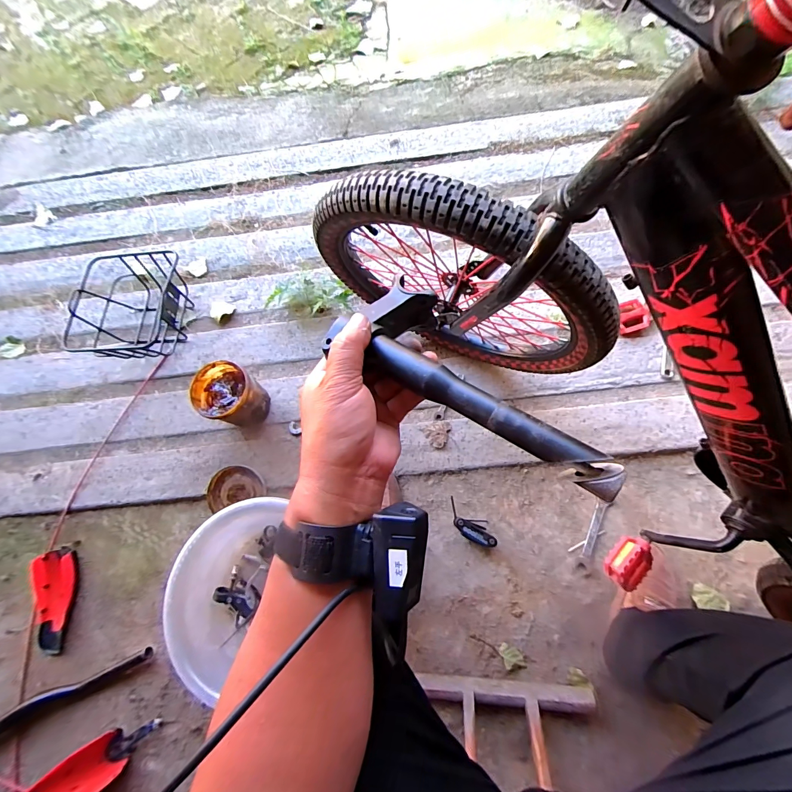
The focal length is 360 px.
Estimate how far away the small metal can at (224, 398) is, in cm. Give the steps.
Endpoints: (188, 397), (270, 397)
Real size: about 19.1 cm
Size in pixels = 270 - 188 = 82 px
Depth = focal length * real size / size in pixels = 360 * 19.1 / 82 = 83.9 cm
